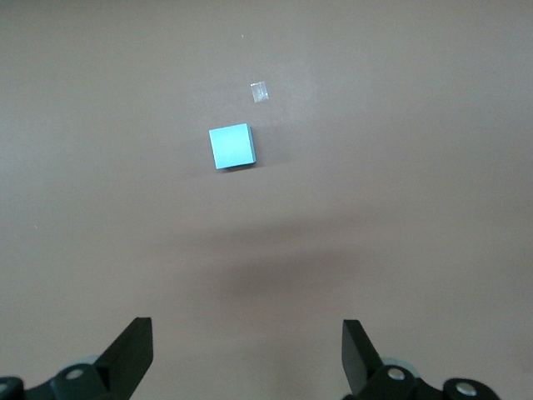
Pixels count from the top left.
For the fingers to line up with the light blue block, the hand should shift 5.0cm left.
For the jaws to point directly at the light blue block, the camera frame direction is up.
Along the tool axis, the light blue block sits beyond the tool tip by 36.5cm.
